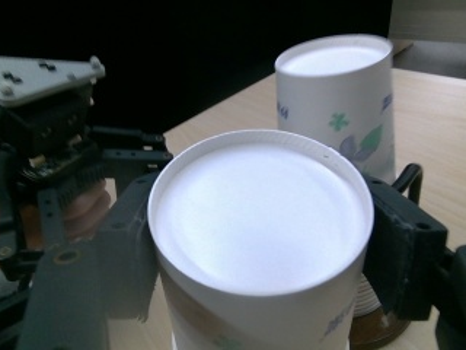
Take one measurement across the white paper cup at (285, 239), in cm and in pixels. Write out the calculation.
Real size: about 4.8 cm
Endpoints: (155, 239), (367, 239)
Size in the image = 367 - 155 = 212 px
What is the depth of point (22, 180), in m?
0.19
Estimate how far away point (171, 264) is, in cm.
6.9
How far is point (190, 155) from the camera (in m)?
0.09
